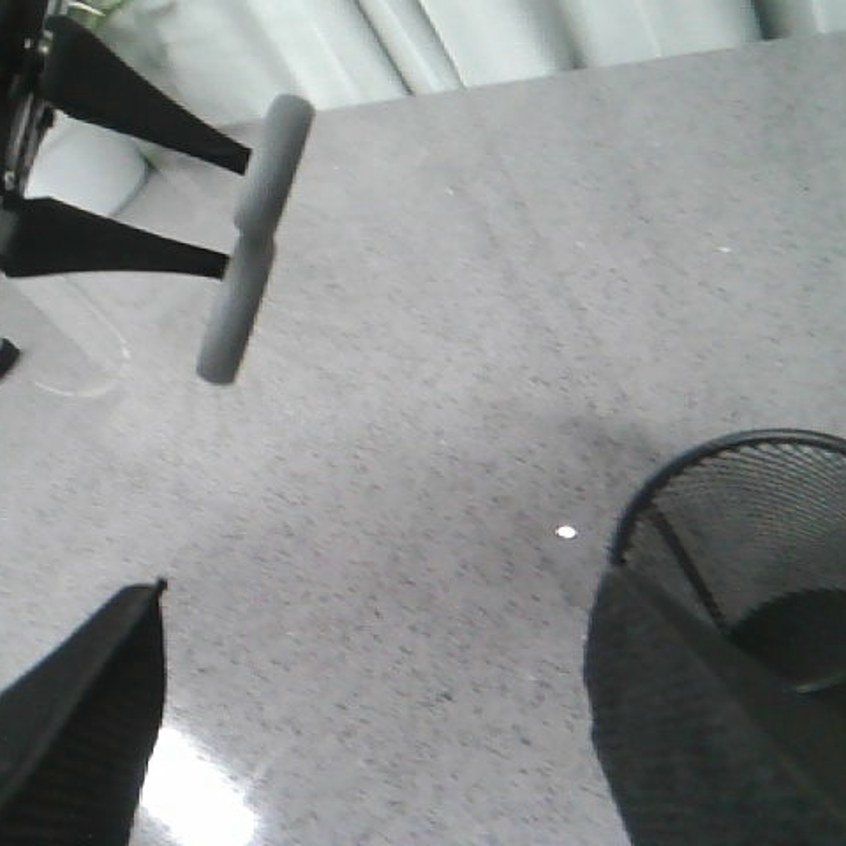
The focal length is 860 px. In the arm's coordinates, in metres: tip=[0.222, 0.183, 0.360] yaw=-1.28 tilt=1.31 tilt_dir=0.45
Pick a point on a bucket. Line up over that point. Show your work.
Bucket: pixel (797, 545)
Going straight down, the gripper lands: below the picture
Error right in the picture ~ 0.059 m
Error up in the picture ~ 0.135 m
Picture right, in the arm's axes = (cos(yaw), sin(yaw)) = (cos(-1.28), sin(-1.28)) = (0.287, -0.958)
Picture up, in the arm's axes = (-sin(yaw), cos(yaw)) = (0.958, 0.287)
Move = error right * picture right + error up * picture up = 0.059 * (0.287, -0.958) + 0.135 * (0.958, 0.287) = (0.146, -0.018) m
Goal = tip + move = (0.222, 0.183) + (0.146, -0.018) = (0.368, 0.165) m
Distance to move = sqrt(0.146**2 + (-0.018)**2) = 0.147 m
Lined up to begin with (within 0.02 m)? 0.147 >= 0.02, so no
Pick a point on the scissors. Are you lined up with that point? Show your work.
Scissors: pixel (252, 175)
Going straight down, the gripper lands: below the picture
Error right in the picture ~ -0.026 m
Error up in the picture ~ 0.151 m
Picture right, in the arm's axes = (cos(yaw), sin(yaw)) = (cos(-1.28), sin(-1.28)) = (0.287, -0.958)
Picture up, in the arm's axes = (-sin(yaw), cos(yaw)) = (0.958, 0.287)
Move = error right * picture right + error up * picture up = -0.026 * (0.287, -0.958) + 0.151 * (0.958, 0.287) = (0.137, 0.068) m
Goal = tip + move = (0.222, 0.183) + (0.137, 0.068) = (0.359, 0.251) m
Distance to move = sqrt(0.137**2 + 0.068**2) = 0.153 m
Lined up (within 0.02 m)? 0.153 >= 0.02, so no
